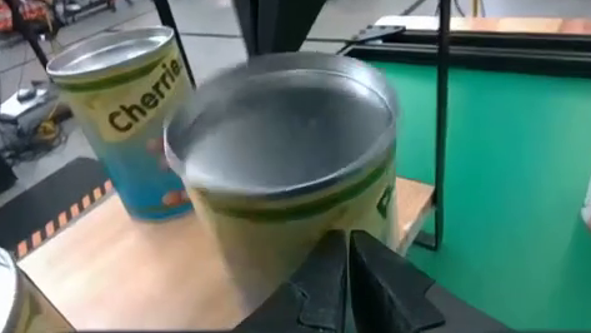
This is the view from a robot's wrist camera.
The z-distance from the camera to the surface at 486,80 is 40.8 centimetres.
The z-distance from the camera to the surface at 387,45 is 49.9 centimetres.
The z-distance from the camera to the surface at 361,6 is 358.5 centimetres.
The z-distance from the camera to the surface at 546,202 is 26.1 centimetres.
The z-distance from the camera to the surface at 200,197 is 10.7 centimetres.
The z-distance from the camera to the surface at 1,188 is 213.8 centimetres.
